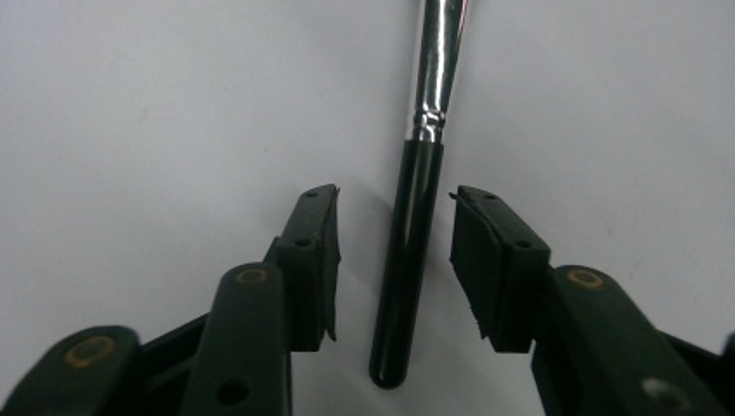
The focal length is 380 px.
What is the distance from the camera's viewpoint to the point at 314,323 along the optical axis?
0.07 metres

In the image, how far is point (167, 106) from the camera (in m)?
0.12

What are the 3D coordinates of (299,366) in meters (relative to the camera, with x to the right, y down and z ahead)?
(-0.022, 0.051, 0.121)

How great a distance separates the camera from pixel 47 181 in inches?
4.61

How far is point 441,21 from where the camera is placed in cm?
10.7

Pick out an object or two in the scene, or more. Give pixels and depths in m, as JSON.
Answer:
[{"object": "black handle", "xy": [413, 252], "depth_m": 0.109}]

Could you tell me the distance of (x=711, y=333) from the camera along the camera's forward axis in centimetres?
12.5

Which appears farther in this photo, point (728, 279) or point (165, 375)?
point (728, 279)

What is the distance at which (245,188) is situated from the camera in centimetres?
11.9

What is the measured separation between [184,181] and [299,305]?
0.07 metres

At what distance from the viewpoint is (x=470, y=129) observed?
4.77 inches

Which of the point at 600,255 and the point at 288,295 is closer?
the point at 288,295

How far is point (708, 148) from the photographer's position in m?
0.12

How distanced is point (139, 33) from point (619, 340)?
0.475 feet

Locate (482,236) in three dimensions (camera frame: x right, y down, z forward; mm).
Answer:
(25, 6, 81)

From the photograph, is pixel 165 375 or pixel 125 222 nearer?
pixel 165 375

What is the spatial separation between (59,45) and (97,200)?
0.05 meters

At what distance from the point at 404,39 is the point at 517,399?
0.12 m
